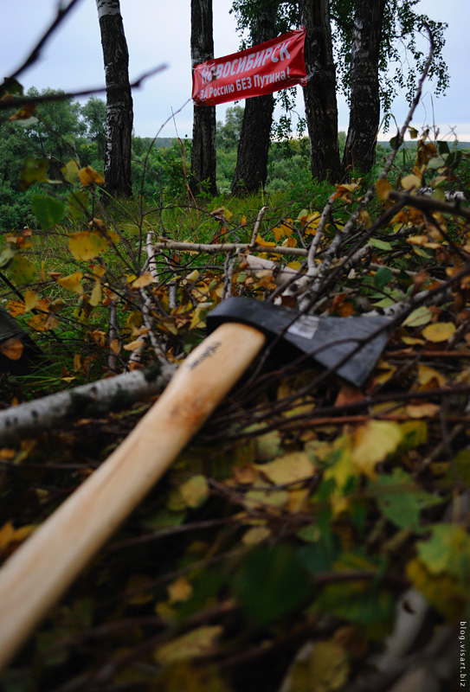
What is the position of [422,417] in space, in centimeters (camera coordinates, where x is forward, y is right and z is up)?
(89, 40, -15)

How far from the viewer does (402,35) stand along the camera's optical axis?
45.0ft

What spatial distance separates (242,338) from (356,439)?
443 mm

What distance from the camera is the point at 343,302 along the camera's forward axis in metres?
1.33

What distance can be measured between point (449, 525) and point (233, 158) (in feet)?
136

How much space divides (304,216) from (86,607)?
195 centimetres

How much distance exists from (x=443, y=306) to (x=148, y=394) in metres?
0.92

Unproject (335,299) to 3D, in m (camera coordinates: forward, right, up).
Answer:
(1.31, 0.31, 0.14)

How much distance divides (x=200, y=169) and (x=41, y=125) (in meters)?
6.33

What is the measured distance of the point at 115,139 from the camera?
718 cm

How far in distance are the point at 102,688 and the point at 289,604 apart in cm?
26

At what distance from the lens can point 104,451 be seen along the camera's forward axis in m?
0.97

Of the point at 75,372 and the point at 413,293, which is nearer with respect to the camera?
the point at 413,293

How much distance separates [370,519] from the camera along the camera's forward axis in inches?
28.6

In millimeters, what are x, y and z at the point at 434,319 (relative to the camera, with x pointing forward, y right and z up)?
(1166, 556, 73)

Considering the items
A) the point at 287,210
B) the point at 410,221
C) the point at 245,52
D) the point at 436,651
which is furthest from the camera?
the point at 245,52

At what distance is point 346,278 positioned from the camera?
1.57 metres

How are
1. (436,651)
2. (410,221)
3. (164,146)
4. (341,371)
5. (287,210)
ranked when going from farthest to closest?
1. (164,146)
2. (287,210)
3. (410,221)
4. (341,371)
5. (436,651)

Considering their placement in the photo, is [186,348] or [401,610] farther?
[186,348]

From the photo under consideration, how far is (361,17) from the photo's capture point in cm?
554

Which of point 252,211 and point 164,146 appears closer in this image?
point 252,211

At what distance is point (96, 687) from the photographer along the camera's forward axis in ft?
1.77

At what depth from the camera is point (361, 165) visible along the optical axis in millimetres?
5441
